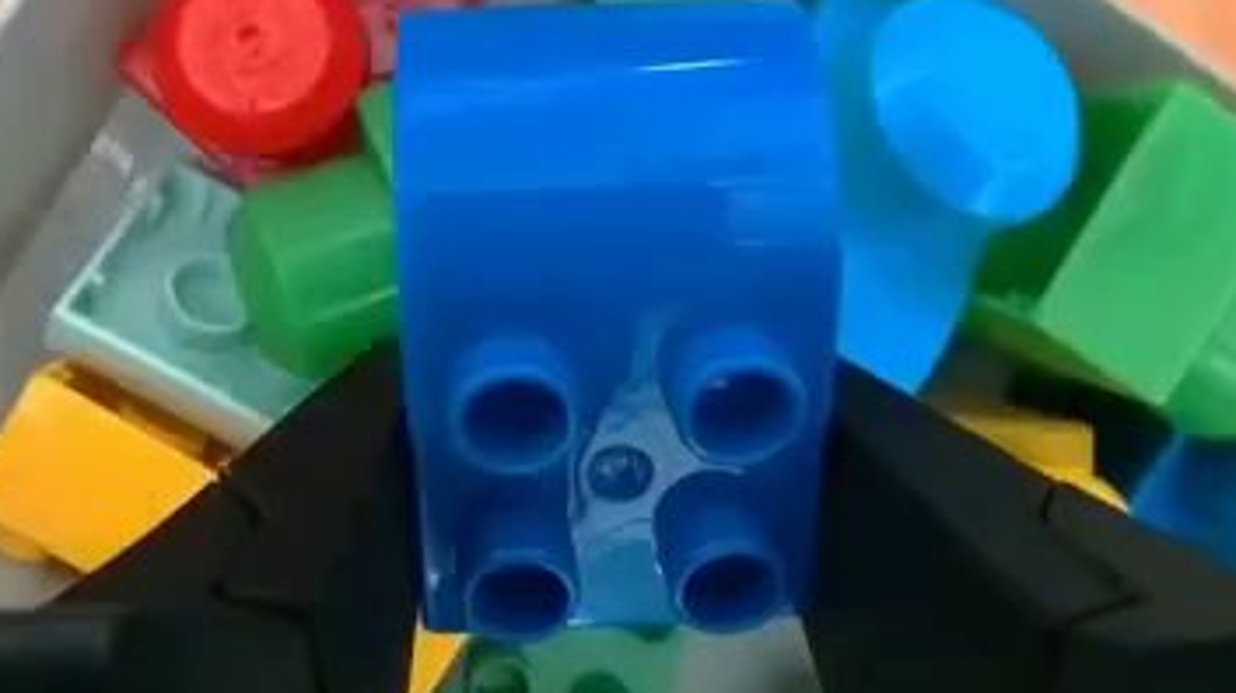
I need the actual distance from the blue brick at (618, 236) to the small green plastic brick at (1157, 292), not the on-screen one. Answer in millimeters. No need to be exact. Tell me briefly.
Approximately 75 millimeters.
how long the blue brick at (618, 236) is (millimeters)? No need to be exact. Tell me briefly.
Somewhere around 49 millimeters.
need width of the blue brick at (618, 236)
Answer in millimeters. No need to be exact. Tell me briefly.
My estimate is 29 millimeters.
